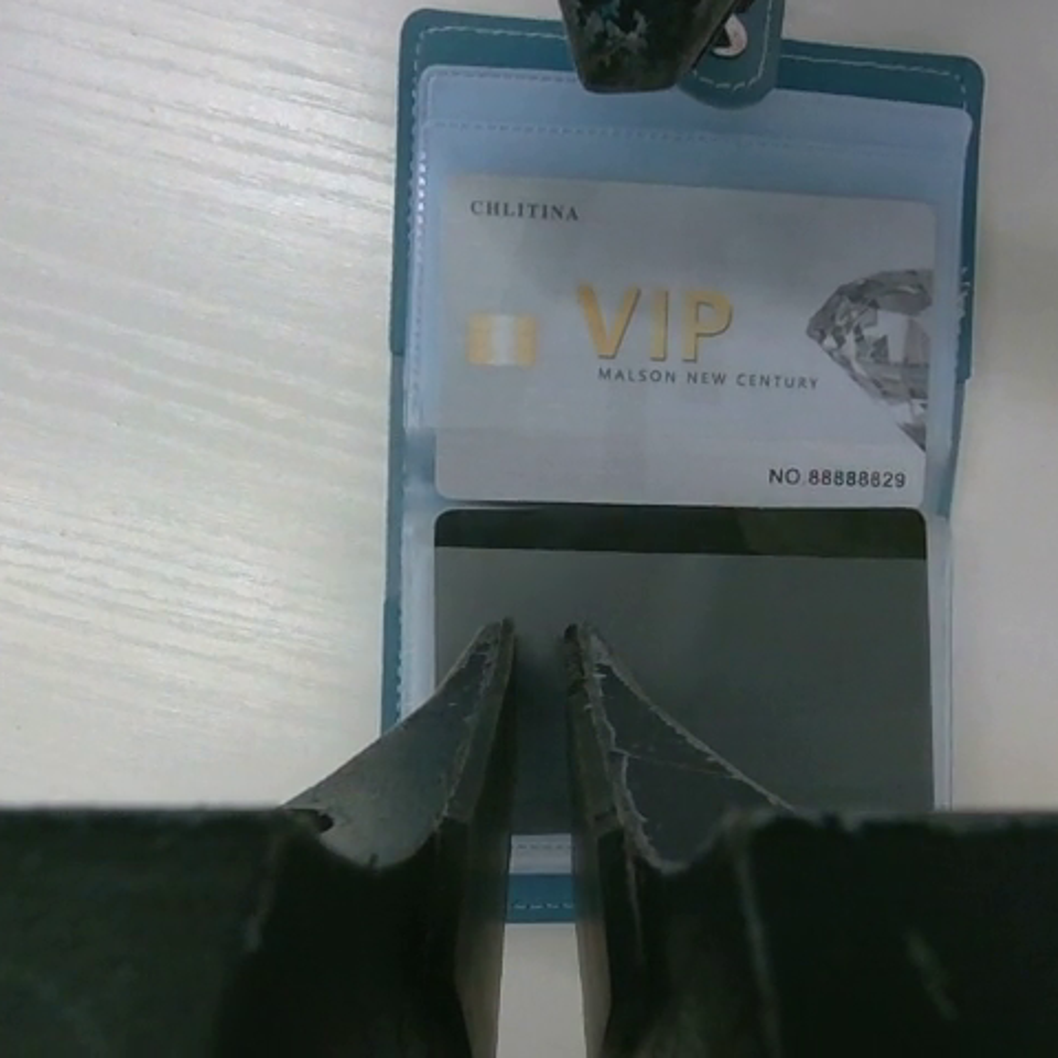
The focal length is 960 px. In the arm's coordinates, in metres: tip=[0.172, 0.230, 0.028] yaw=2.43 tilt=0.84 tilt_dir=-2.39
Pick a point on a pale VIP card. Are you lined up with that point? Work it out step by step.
Pale VIP card: at (679, 331)
Spot straight below the gripper: (532, 630)
Offset right in the image ~ 0.026 m
Offset up in the image ~ 0.050 m
Image right, in the arm's axes = (cos(yaw), sin(yaw)) = (cos(2.43), sin(2.43)) = (-0.757, 0.653)
Image up, in the arm's axes = (-sin(yaw), cos(yaw)) = (-0.653, -0.757)
Move = offset right * image right + offset up * image up = 0.026 * (-0.757, 0.653) + 0.050 * (-0.653, -0.757) = (-0.052, -0.021) m
Target = tip + move = (0.172, 0.230) + (-0.052, -0.021) = (0.120, 0.209) m
Distance to move = sqrt((-0.052)**2 + (-0.021)**2) = 0.056 m
Lined up (within 0.02 m)? 0.056 >= 0.02, so no
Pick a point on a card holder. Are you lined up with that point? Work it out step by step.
Card holder: at (686, 265)
Spot straight below the gripper: (532, 630)
Offset right in the image ~ 0.027 m
Offset up in the image ~ 0.061 m
Image right, in the arm's axes = (cos(yaw), sin(yaw)) = (cos(2.43), sin(2.43)) = (-0.757, 0.653)
Image up, in the arm's axes = (-sin(yaw), cos(yaw)) = (-0.653, -0.757)
Move = offset right * image right + offset up * image up = 0.027 * (-0.757, 0.653) + 0.061 * (-0.653, -0.757) = (-0.060, -0.029) m
Target = tip + move = (0.172, 0.230) + (-0.060, -0.029) = (0.112, 0.201) m
Distance to move = sqrt((-0.060)**2 + (-0.029)**2) = 0.067 m
Lined up (within 0.02 m)? 0.067 >= 0.02, so no
